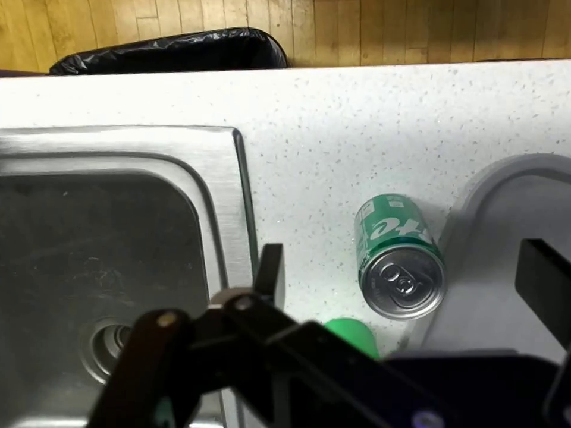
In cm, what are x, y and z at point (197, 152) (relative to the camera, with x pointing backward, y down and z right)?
(-36.2, -5.1, -7.1)

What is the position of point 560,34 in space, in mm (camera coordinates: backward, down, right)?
(-1055, -460, 704)

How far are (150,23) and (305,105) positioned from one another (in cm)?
98.9

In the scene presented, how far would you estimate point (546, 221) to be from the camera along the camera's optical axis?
345mm

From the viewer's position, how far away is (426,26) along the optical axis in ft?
3.567

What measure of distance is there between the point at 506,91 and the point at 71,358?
628 millimetres

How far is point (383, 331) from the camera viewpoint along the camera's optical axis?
1.321ft

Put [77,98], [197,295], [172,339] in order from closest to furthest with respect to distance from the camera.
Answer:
[172,339] < [77,98] < [197,295]

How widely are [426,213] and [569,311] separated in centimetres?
24.1

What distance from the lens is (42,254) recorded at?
1.869ft

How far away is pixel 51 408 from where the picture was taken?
657mm

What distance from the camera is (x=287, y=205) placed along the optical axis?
37.2 centimetres

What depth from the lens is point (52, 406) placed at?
0.656 metres

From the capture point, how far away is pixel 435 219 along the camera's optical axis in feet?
1.181

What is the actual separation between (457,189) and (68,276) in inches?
19.16

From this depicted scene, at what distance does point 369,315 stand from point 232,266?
5.26 inches

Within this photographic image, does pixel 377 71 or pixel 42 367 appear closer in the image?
pixel 377 71

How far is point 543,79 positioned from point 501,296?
0.607 ft

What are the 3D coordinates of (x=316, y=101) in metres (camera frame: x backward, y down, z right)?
(-0.340, -0.088, 0.025)

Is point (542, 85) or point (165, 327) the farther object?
point (542, 85)

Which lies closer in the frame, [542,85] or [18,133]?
[542,85]

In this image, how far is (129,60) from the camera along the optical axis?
696mm

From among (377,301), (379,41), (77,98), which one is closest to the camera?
(377,301)
